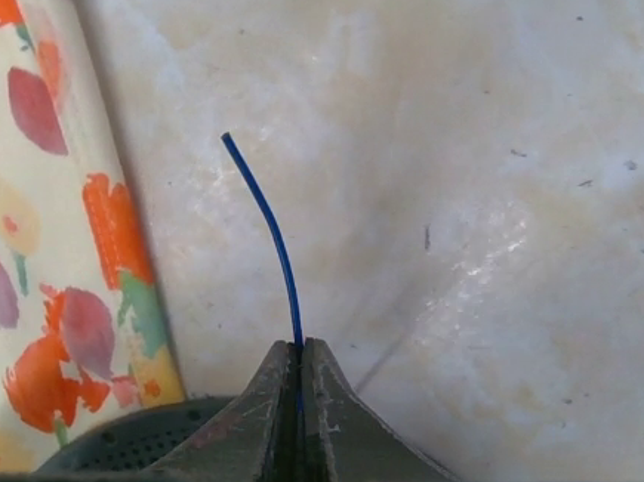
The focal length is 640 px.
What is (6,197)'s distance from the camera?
0.579 ft

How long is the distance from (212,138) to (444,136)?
6.3cm

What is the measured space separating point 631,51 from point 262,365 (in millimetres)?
120

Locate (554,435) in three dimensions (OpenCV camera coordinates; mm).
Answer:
(71, 60, 194)

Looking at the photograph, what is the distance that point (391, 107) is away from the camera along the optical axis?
171 mm

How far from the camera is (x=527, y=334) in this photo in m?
0.18

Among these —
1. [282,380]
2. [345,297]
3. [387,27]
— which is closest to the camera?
[282,380]

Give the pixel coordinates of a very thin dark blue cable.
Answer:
[284,262]

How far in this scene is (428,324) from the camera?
0.19m

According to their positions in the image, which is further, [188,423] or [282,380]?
[188,423]

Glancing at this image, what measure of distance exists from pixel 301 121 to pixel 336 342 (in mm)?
66

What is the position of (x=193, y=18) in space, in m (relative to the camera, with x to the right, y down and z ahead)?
(-0.034, -0.058, 0.169)

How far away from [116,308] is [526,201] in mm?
121

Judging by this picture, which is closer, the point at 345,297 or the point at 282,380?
the point at 282,380

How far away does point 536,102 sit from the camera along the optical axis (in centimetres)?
16.7

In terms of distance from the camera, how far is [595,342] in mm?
184

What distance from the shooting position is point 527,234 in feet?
0.58

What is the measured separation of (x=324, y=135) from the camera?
174 mm
